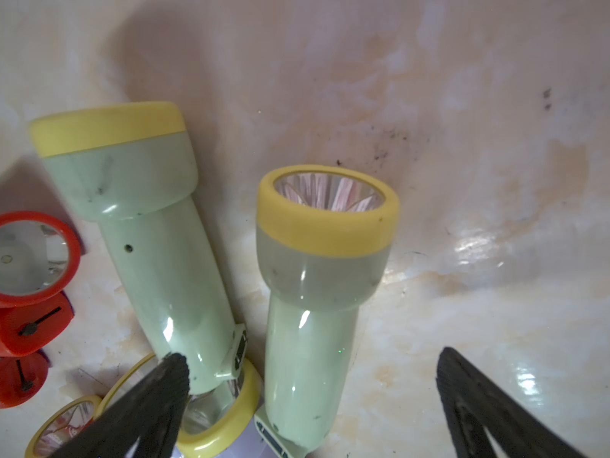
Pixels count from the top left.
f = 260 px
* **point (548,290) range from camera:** 10 cm
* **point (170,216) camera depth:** 10 cm
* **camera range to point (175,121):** 10 cm
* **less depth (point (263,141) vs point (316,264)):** point (316,264)
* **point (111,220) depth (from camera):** 9 cm
